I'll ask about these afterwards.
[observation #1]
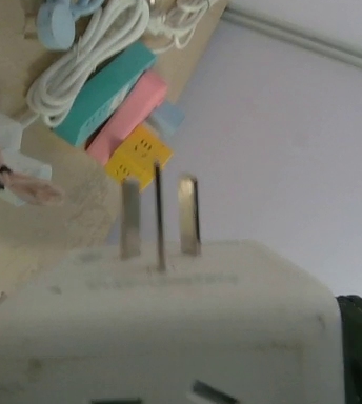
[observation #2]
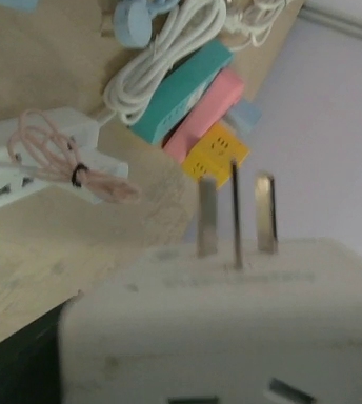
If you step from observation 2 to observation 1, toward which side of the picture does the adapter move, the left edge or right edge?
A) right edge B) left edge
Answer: B)
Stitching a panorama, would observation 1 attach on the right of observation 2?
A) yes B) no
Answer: A)
